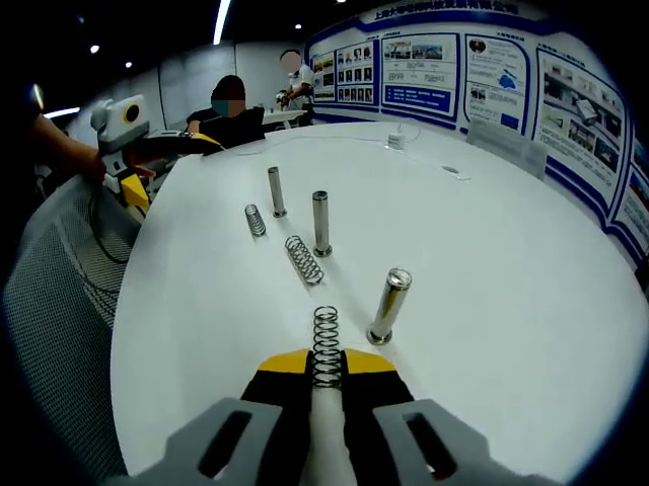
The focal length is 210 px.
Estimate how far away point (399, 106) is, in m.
2.167
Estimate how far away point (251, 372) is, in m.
0.112
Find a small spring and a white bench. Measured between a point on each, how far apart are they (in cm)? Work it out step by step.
Small spring: at (325, 339), depth ≈ 12.9 cm
White bench: at (507, 305), depth ≈ 13.5 cm
Difference in the image plane ≈ 16.1 cm
Depth difference = 13.5 − 12.9 = 0.6 cm
Total distance = √(difference in the image plane² + depth difference²) = √(16.1² + 0.6²) = 16.1 cm
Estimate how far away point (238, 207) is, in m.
0.270
